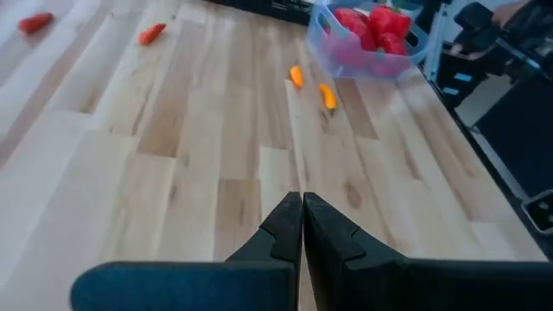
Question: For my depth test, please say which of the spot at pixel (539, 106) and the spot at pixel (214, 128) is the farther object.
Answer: The spot at pixel (539, 106), I'd say.

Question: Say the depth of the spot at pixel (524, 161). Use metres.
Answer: 1.835 m or so.

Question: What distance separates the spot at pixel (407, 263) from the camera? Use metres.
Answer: Looks like 0.037 m.

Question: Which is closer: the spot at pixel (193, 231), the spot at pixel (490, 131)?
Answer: The spot at pixel (193, 231), it seems.

